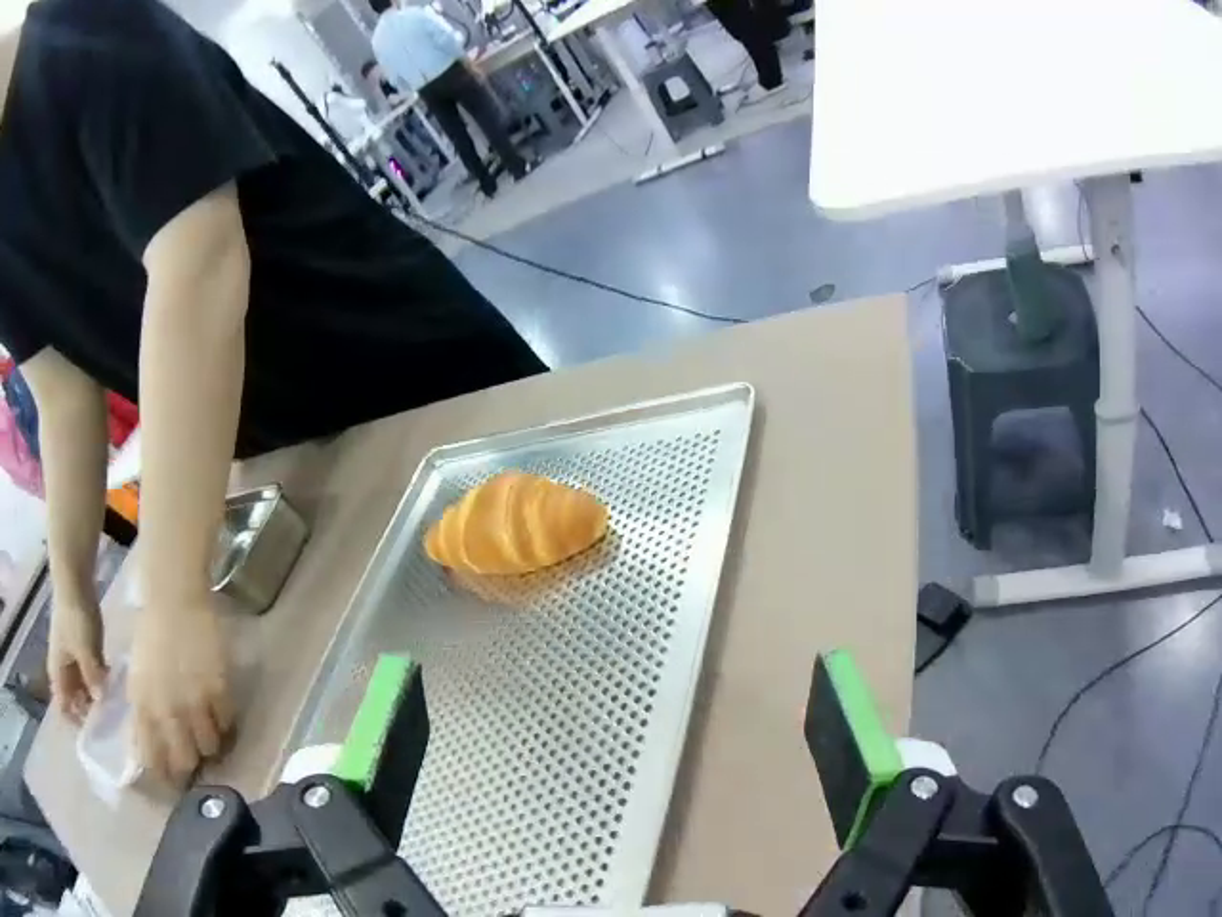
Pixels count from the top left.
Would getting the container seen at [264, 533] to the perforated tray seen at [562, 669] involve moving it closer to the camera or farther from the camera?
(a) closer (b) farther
a
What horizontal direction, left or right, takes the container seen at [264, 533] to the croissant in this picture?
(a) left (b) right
b
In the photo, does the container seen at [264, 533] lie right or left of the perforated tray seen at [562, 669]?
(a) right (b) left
b
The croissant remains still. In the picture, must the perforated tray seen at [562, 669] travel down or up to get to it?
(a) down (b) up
b
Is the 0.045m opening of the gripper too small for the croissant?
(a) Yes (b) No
a
